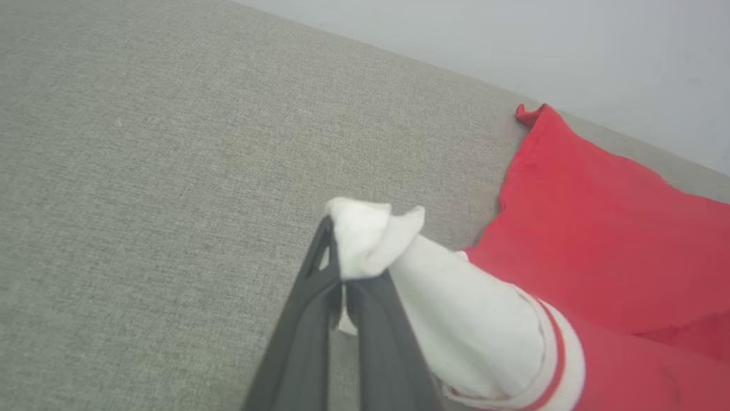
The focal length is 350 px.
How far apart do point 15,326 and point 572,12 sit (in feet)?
2.289

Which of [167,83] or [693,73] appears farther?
[693,73]

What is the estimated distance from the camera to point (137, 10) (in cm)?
30.8

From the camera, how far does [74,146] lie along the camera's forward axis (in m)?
0.193

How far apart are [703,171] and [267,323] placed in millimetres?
614

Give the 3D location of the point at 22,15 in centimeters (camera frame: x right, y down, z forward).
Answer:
(-29.3, -16.3, 26.7)

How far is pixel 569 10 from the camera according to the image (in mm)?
516

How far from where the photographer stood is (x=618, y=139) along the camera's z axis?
17.27 inches

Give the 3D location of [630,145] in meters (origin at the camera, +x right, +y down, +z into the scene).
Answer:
(0.341, -0.077, 0.438)

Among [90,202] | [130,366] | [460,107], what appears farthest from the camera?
[460,107]

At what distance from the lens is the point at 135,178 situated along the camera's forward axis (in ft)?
0.629

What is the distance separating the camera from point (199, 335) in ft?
0.513

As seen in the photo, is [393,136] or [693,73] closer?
[393,136]

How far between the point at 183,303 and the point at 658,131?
848 millimetres

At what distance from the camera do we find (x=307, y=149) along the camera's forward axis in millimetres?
242

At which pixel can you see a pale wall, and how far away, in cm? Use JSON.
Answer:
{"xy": [540, 29], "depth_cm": 53.9}

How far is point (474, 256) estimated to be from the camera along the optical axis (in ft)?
0.744

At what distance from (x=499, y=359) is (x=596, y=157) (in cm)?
32.7
